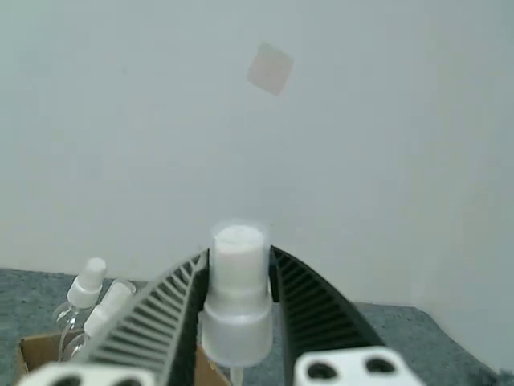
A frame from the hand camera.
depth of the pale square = 52.5 cm
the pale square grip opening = 5.8 cm
